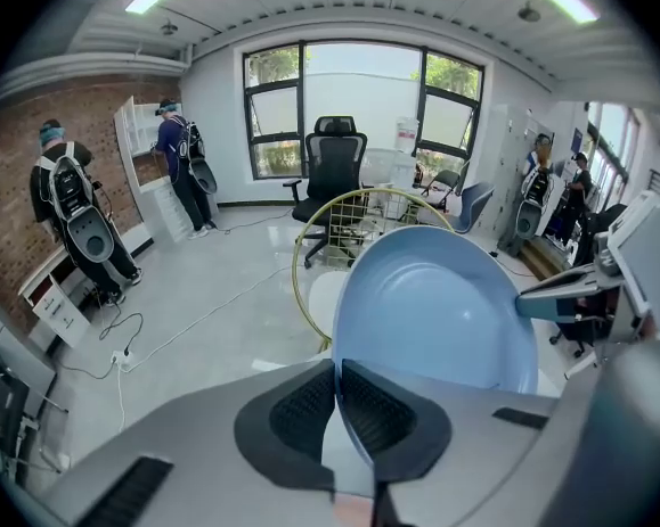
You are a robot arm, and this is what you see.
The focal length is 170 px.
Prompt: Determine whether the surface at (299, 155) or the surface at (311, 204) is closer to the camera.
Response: surface at (311, 204)

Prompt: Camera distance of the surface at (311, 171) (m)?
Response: 1.39

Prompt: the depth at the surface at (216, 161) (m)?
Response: 2.38

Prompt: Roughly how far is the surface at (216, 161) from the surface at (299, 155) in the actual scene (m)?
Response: 1.41

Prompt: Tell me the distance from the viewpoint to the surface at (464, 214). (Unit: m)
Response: 1.17

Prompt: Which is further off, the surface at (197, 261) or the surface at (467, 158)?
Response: surface at (467, 158)

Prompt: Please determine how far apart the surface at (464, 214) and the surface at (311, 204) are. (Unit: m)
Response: 1.25

